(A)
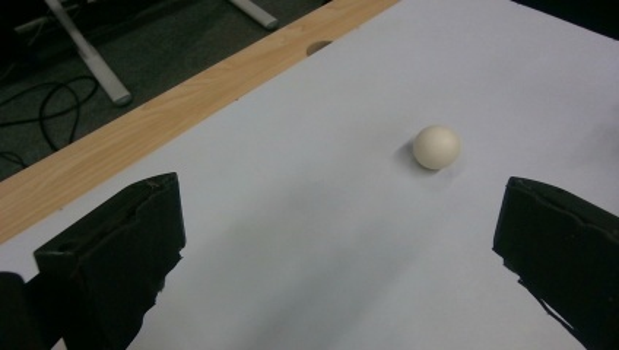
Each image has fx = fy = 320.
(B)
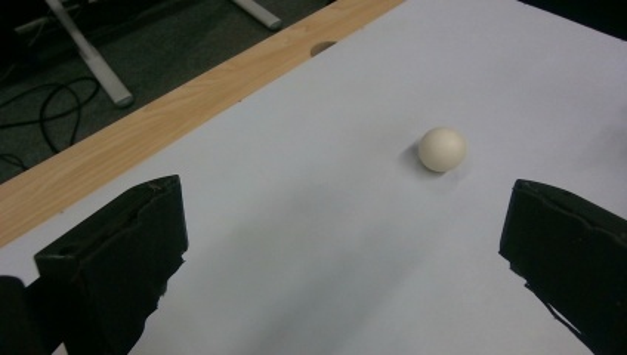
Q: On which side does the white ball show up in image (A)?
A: right
